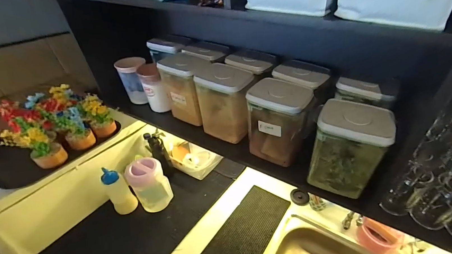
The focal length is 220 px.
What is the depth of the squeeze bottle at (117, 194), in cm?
91.9
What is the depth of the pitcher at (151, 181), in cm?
92.5
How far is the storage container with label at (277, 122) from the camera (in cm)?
60.8
